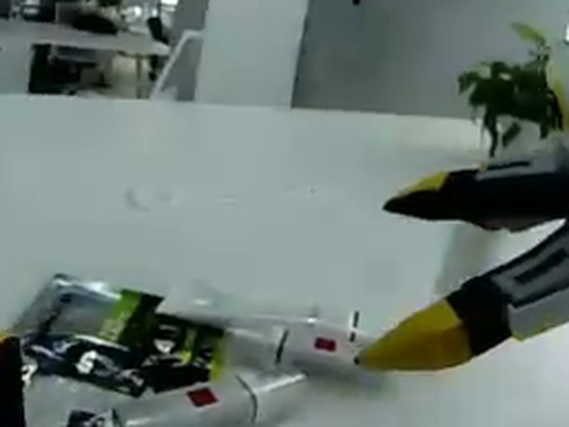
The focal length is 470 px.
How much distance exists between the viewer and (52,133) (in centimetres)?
74.1

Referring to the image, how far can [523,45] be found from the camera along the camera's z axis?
2.317 m

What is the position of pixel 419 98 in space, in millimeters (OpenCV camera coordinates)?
(906, -751, 2978)

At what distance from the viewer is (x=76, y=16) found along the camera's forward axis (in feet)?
10.265

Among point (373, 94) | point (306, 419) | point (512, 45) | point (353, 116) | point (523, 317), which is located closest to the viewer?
point (523, 317)

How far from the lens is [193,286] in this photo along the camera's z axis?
42.1 cm

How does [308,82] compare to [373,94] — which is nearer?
[373,94]

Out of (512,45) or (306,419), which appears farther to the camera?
(512,45)

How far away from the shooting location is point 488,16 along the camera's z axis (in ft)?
8.107

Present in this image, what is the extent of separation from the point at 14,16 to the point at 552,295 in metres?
4.350

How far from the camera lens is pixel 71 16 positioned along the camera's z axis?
319.9 cm

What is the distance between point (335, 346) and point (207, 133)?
0.675m

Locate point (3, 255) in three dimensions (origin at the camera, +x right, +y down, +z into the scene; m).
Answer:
(-0.265, 0.052, 0.389)

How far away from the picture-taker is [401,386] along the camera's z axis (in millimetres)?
338

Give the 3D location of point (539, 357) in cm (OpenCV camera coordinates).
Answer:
(23.0, 14.5, 37.7)

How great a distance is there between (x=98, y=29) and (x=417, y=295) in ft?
9.669

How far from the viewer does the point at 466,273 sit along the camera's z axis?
0.353 m

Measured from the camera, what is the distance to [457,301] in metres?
0.191

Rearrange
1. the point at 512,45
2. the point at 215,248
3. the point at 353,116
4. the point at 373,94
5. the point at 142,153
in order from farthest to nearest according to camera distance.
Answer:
the point at 373,94 → the point at 512,45 → the point at 353,116 → the point at 142,153 → the point at 215,248

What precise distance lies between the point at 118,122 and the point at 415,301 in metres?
0.680

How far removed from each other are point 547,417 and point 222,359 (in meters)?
0.255

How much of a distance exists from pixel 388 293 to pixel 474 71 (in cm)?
78.7

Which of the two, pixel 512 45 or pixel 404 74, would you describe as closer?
pixel 512 45
